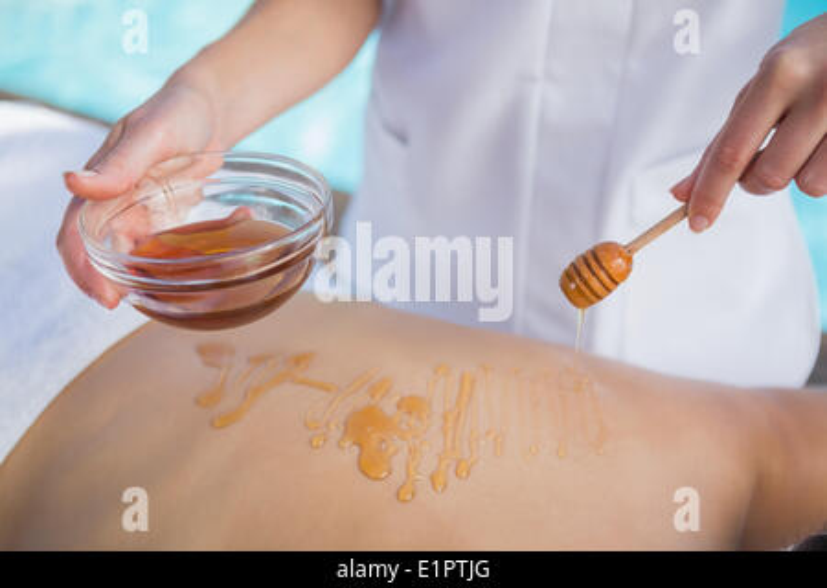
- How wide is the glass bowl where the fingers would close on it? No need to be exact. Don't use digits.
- twelve centimetres
